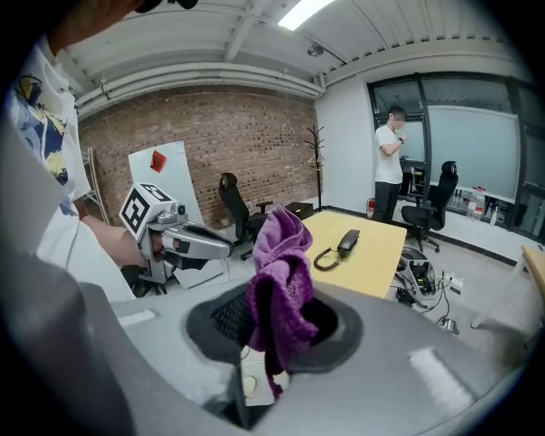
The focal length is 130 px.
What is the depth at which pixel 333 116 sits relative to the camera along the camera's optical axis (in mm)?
2100

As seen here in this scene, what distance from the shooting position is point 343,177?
243.4 centimetres

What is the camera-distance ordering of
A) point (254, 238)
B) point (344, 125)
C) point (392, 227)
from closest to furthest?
point (392, 227) → point (254, 238) → point (344, 125)

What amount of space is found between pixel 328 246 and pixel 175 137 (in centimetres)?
207.7

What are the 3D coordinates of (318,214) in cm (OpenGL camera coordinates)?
(34.2, 1.3, -99.4)

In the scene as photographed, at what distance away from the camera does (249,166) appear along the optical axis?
1.938m

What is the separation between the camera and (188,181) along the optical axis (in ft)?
3.416

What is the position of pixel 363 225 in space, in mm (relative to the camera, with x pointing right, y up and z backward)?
(537, -58, -701)

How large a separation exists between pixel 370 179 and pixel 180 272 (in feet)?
10.352

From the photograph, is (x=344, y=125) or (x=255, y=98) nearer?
(x=255, y=98)

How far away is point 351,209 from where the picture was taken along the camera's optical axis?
2.511 metres

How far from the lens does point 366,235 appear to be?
592mm

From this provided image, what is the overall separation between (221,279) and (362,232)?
1506 mm

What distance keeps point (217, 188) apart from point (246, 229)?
0.837 meters

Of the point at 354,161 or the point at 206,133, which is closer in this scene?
the point at 206,133

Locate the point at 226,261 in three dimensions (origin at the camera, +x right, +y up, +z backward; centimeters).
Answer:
(-70.8, -64.1, -168.9)

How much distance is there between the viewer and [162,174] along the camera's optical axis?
88.6 centimetres

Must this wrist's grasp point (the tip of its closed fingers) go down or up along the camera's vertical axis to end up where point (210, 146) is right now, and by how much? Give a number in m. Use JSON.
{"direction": "up", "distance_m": 1.020}

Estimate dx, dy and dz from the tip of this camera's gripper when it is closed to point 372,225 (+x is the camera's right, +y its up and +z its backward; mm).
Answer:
(598, -5, -570)

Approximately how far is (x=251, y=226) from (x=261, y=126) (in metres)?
1.670

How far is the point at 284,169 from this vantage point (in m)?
2.299

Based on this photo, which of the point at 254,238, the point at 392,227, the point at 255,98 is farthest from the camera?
the point at 255,98

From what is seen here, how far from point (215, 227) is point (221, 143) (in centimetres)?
126.3

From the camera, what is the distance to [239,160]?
6.001 ft

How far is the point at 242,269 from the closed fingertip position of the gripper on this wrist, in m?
1.594

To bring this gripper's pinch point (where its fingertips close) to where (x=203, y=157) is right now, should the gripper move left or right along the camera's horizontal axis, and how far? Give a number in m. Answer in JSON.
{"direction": "left", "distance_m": 0.992}
